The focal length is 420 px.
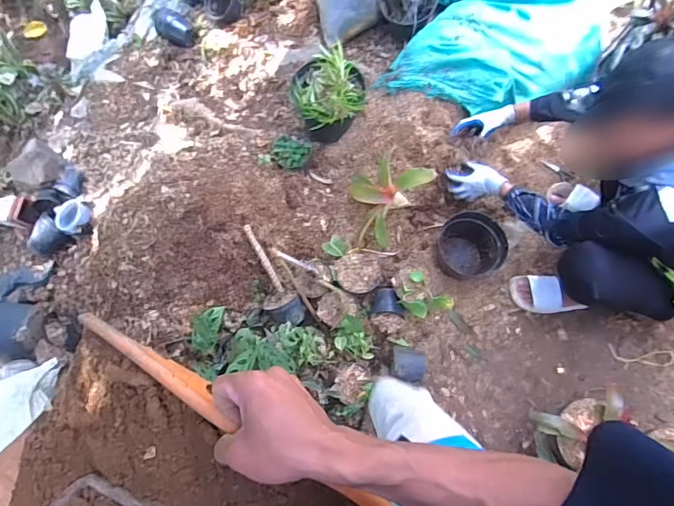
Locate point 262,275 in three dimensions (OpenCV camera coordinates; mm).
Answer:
(-247, 77, 1401)

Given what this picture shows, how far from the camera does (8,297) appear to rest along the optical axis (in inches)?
63.21

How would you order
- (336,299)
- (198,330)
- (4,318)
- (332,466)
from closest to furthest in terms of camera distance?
1. (332,466)
2. (198,330)
3. (336,299)
4. (4,318)

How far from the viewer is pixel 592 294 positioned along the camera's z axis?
1076mm

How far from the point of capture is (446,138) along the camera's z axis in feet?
4.764

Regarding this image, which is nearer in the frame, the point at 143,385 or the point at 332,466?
the point at 332,466

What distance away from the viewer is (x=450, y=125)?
150.8cm

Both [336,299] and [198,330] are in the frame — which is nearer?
[198,330]

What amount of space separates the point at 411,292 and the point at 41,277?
142.5 cm

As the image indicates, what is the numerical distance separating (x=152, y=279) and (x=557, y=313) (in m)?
1.319

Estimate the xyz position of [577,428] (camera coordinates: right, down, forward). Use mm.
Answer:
(641, 468, 1115)

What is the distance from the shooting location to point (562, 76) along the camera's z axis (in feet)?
5.127

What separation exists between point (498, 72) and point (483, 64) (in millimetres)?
58

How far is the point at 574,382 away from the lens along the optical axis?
4.455 feet

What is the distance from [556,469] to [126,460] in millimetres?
404

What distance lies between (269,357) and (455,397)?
2.041 feet

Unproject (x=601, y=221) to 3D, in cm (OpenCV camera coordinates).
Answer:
(64.6, -7.5, 103.0)

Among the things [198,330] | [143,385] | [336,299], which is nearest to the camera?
[143,385]

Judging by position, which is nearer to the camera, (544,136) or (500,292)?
(500,292)

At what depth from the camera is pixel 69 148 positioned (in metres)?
1.936

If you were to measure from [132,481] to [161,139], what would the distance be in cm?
167.0

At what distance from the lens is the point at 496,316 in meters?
1.424

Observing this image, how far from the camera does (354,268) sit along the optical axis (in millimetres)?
1397
